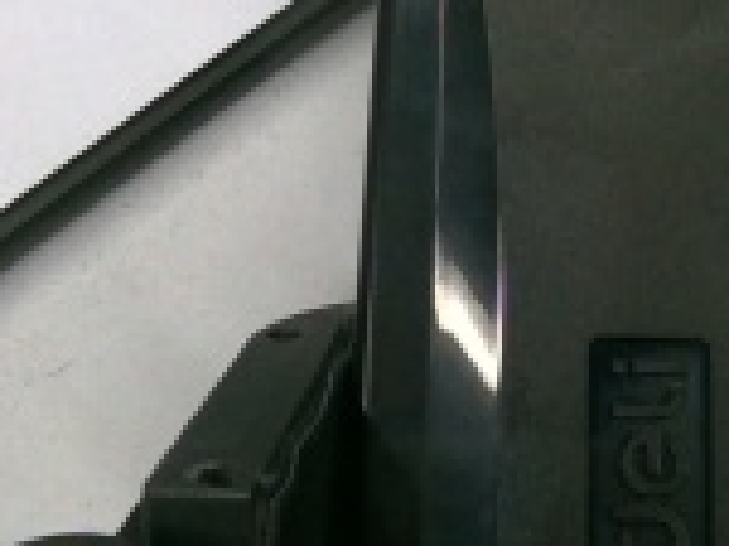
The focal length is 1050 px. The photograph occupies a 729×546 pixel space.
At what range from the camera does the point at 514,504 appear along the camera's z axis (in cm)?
7.3

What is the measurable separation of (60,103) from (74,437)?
3.8cm

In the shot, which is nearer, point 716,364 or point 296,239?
point 716,364

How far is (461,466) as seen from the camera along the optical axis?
0.243 feet

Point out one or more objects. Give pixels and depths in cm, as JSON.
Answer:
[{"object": "black eraser", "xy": [649, 330], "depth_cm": 7.5}]

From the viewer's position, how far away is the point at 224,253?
0.120 m

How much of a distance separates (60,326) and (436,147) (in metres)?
0.057

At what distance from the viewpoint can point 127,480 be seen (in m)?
0.115

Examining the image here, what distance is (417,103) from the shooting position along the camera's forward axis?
0.083 metres

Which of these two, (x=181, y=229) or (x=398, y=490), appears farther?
(x=181, y=229)

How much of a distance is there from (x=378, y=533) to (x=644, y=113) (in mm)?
37

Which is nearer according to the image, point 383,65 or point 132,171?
point 383,65

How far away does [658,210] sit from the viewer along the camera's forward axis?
0.253ft

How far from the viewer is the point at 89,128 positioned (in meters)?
0.124

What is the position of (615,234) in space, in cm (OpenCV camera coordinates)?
(1.9, -0.3, 7.7)

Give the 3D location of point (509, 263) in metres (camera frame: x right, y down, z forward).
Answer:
(0.011, -0.001, 0.078)

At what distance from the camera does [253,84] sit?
4.89 inches
